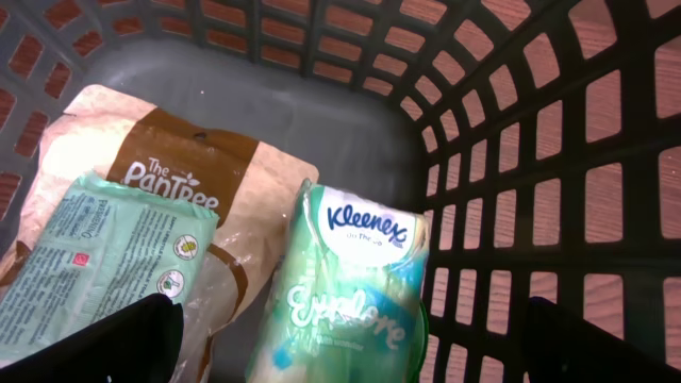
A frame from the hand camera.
In a straight line, is the tan snack bag near (x=114, y=137) within 10 cm of where the gripper's fingertips are? nope
From the camera's point of view, does the pale green packet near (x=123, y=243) need to move closer or farther to get to the teal pack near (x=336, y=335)? closer
Measured from the tan snack bag near (x=114, y=137), is the pale green packet up or down in the camera frame? down
Compared with the teal pack, is the basket near (x=448, y=101) closer to the camera or farther from it? farther
Is the end effector offset to the right relative to the basket near (x=448, y=101)? nope
